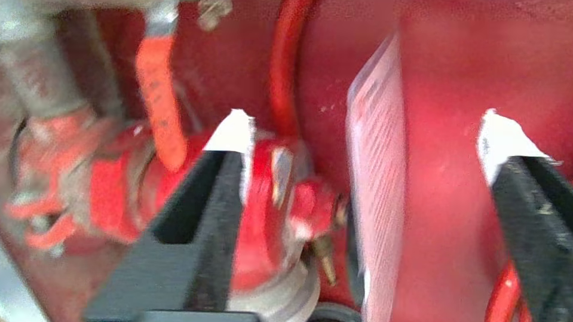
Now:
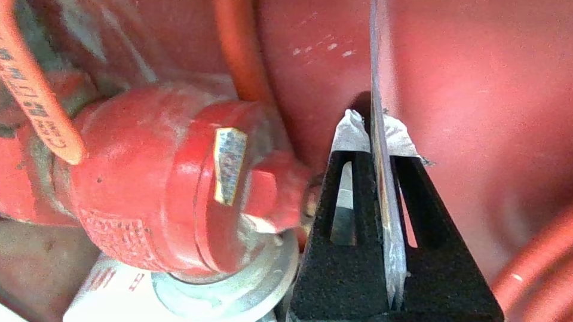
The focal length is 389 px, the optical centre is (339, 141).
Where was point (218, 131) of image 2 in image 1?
[275, 149]
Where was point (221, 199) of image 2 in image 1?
[275, 200]
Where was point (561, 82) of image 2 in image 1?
[525, 123]
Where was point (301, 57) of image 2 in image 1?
[327, 113]
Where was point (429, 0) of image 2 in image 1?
[423, 67]
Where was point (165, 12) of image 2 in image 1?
[223, 83]
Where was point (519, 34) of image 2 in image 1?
[490, 88]
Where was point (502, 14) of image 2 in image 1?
[476, 74]
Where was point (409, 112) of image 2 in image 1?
[413, 154]
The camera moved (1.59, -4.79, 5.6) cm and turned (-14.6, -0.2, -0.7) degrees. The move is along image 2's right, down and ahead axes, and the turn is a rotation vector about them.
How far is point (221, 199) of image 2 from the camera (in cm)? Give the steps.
Same point in image 1: (275, 200)
Lens distortion: small
Corrected for the turn = (275, 200) rotated by (14.6, 0.2, 0.7) degrees = (277, 100)
Shift in y = 100 − 199 = -99 px
Pixels from centre = 100 − 141 = -41 px
Depth = (focal length × move down − pixels from centre × move ahead) ÷ shift = (389 × (-4.79) − (-41) × 5.6) ÷ (-99) = (-1863.31 − (-229.6)) ÷ (-99) = -1633.71 ÷ (-99) = 16.5 cm
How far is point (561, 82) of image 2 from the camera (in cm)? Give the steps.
Same point in image 1: (525, 123)
Lens distortion: small
Corrected for the turn = (525, 123) rotated by (14.6, 0.2, 0.7) degrees = (536, 23)
Shift in y = 23 − 82 = -59 px
Pixels from centre = 23 − 141 = -118 px
Depth = (focal length × move down − pixels from centre × move ahead) ÷ shift = (389 × (-4.79) − (-118) × 5.6) ÷ (-59) = (-1863.31 − (-660.8)) ÷ (-59) = -1202.51 ÷ (-59) = 20.4 cm
